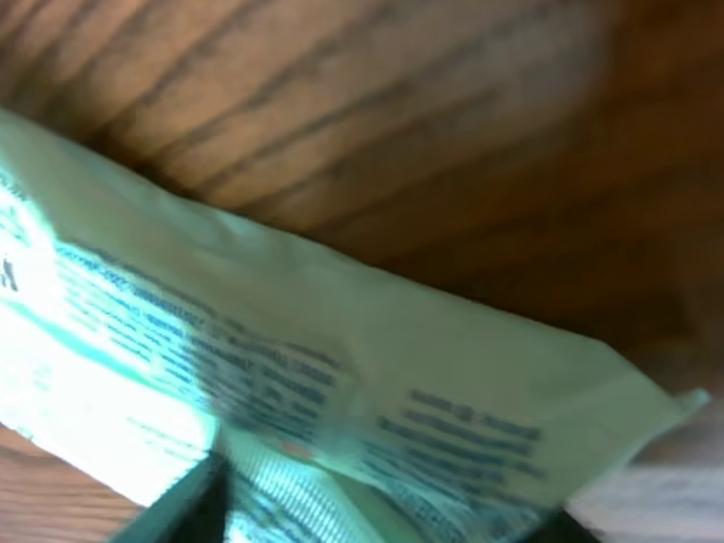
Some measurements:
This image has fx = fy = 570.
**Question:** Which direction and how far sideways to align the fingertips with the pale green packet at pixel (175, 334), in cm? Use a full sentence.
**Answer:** Centering the tool tip on the pale green packet at pixel (175, 334) calls for a sideways translation of 3.0cm left.

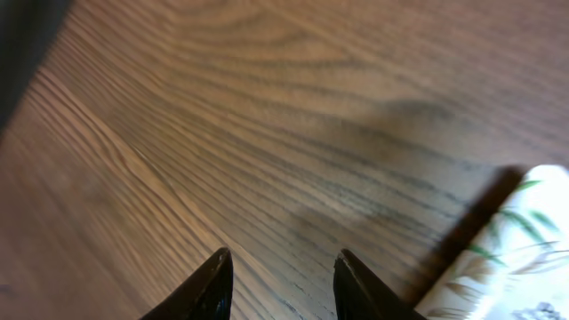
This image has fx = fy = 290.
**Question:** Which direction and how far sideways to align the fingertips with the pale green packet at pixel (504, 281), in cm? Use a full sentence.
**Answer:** Centering the tool tip on the pale green packet at pixel (504, 281) calls for a sideways translation of 9.0cm right.

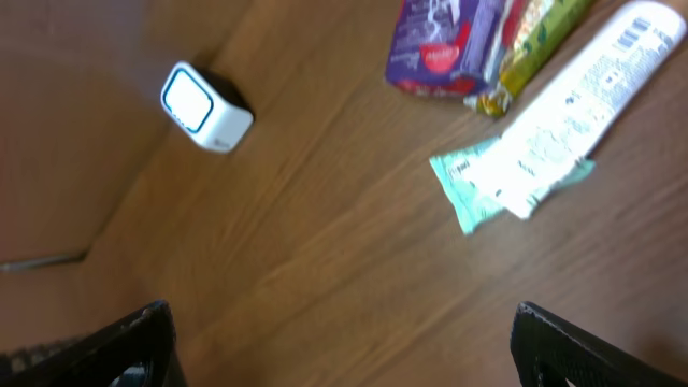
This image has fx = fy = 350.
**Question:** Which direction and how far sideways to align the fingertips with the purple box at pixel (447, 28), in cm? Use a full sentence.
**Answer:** Centering the tool tip on the purple box at pixel (447, 28) calls for a sideways translation of 9.2cm right.

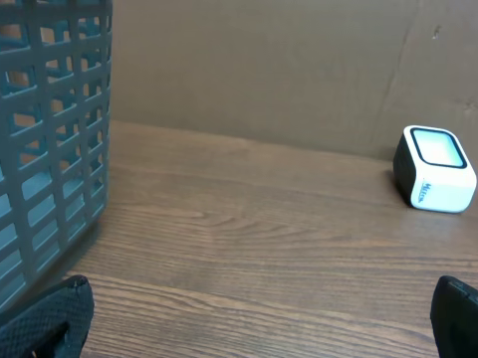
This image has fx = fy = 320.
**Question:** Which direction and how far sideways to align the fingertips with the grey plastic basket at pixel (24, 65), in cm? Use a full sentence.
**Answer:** Centering the tool tip on the grey plastic basket at pixel (24, 65) calls for a sideways translation of 13.3cm left.

